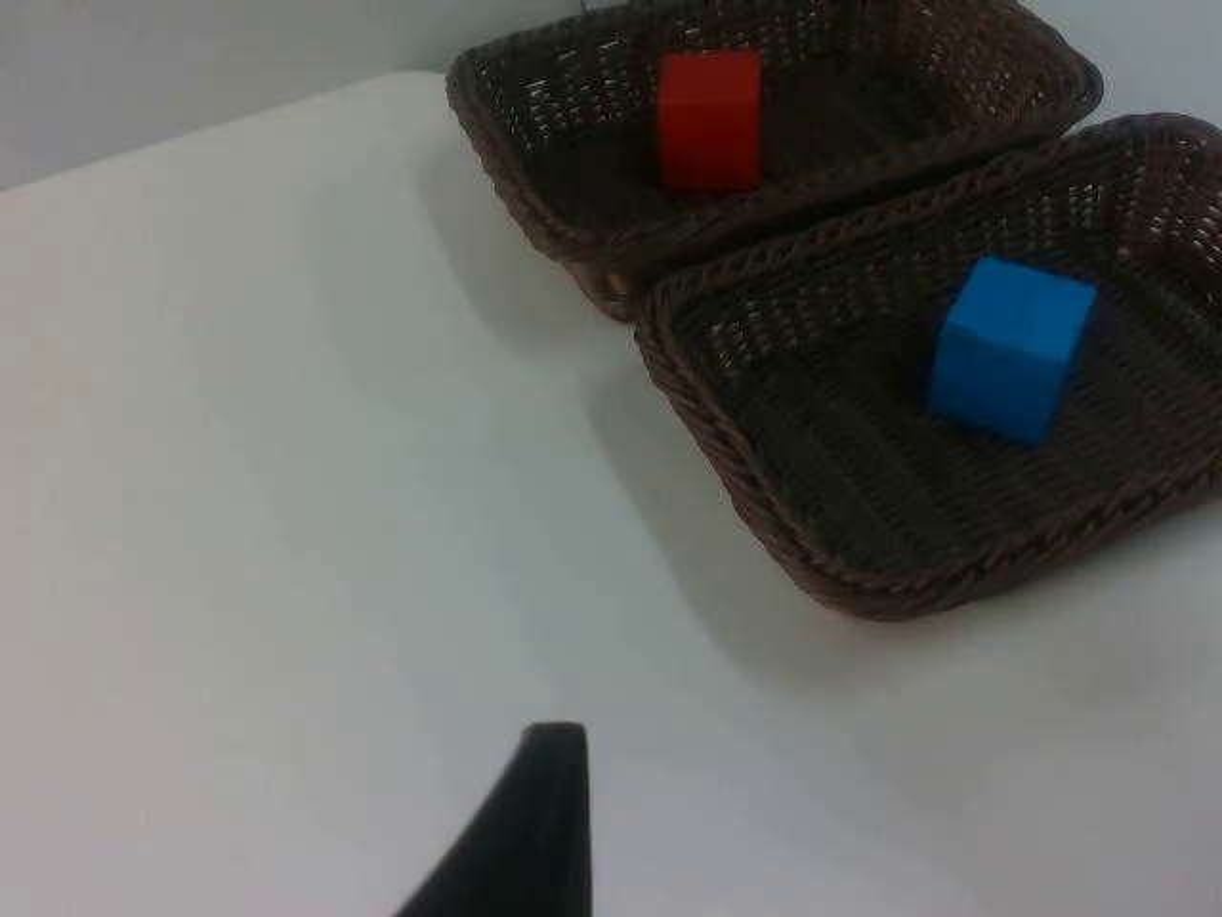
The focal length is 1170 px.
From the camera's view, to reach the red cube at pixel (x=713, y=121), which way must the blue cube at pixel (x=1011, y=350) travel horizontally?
Left.
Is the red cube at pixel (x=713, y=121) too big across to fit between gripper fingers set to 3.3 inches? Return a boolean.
False
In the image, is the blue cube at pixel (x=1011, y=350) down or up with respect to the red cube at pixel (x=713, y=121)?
Down.
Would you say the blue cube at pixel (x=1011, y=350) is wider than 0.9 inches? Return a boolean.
True
